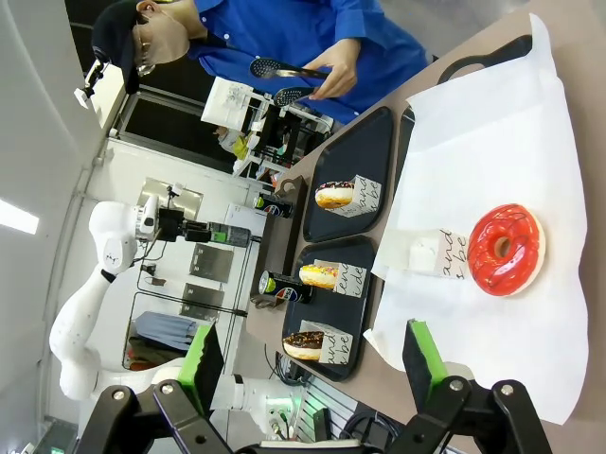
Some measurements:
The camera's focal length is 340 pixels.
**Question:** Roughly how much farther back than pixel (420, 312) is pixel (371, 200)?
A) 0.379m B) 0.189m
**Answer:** B

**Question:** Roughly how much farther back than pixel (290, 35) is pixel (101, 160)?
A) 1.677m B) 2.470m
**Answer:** B

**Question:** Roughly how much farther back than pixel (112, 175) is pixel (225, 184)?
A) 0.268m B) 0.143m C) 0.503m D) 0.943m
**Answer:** C

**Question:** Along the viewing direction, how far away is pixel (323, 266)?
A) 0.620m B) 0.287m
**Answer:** A

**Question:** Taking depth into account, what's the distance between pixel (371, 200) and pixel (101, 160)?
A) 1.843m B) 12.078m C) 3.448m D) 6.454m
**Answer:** C

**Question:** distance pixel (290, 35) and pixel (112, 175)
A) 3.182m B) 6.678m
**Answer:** A

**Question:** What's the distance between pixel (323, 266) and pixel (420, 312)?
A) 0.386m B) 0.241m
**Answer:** B

